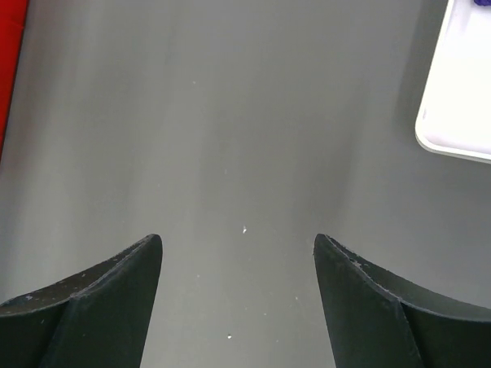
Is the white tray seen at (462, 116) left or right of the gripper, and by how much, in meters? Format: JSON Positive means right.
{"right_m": 0.153}

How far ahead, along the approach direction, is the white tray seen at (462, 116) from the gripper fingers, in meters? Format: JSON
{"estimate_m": 0.102}

